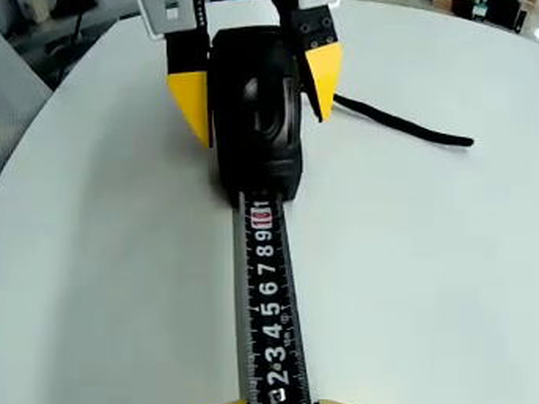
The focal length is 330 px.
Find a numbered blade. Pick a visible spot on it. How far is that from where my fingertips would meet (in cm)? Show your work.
Where the fingertips would meet: pixel (298, 399), depth ≈ 12.5 cm
Numbered blade: pixel (271, 326), depth ≈ 13.1 cm
Forward = object depth - fingertip depth = 13.1 - 12.5 = 0.6 cm
Right of the fingertips ≈ -1.1 cm
Down from the fingertips ≈ -3.0 cm
Total distance = sqrt(forward^2 + right^2 + down^2) = sqrt(0.6^2 + (-1.1)^2 + (-3.0)^2) = 3.3 cm
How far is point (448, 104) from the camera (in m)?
0.273
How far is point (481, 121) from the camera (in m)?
0.262
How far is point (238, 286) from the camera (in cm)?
15.2
